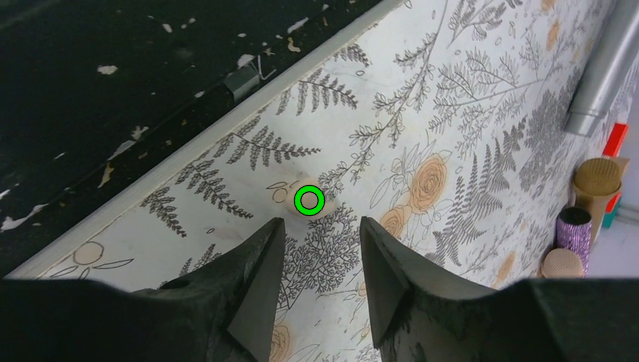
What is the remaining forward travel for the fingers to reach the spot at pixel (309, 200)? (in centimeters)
1.4 cm
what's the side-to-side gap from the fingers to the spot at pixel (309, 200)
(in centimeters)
Left 0.6 cm
